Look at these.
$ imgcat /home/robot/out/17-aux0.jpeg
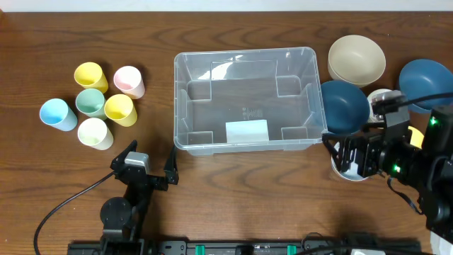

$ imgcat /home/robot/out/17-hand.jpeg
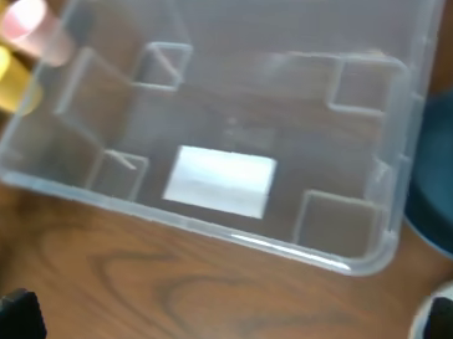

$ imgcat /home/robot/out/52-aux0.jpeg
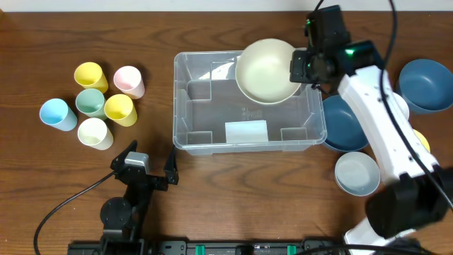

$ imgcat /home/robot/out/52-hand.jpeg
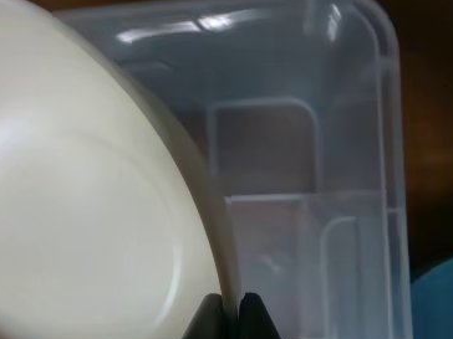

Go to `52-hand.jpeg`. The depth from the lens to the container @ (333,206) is 27.8cm.
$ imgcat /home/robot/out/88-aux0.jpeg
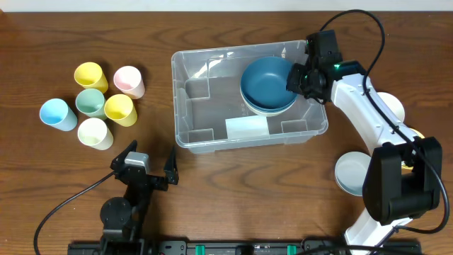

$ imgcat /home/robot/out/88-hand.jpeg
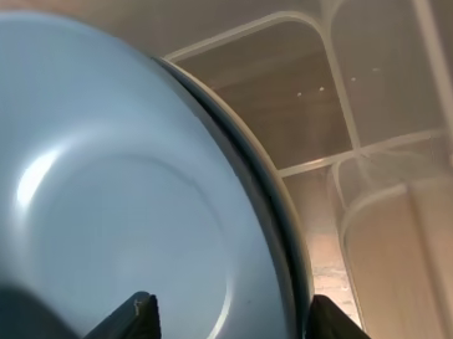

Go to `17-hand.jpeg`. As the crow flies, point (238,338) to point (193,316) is 5.4cm.
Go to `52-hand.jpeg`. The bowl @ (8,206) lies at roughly 14.5cm from the camera.
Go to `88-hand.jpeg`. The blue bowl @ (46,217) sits 16.3cm from the camera.
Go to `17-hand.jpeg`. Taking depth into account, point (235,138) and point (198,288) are 17.7cm apart.
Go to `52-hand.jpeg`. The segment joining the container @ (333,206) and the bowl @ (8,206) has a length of 20.2cm.
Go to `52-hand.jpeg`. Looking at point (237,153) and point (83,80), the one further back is point (237,153).
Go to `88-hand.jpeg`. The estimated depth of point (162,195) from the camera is 15.0cm.
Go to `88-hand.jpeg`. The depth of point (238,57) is 19.0cm.
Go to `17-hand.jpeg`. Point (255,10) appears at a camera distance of 44.4cm.
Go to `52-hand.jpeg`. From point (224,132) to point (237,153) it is 1.7cm.
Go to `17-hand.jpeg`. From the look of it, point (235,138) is 47.8cm from the camera.
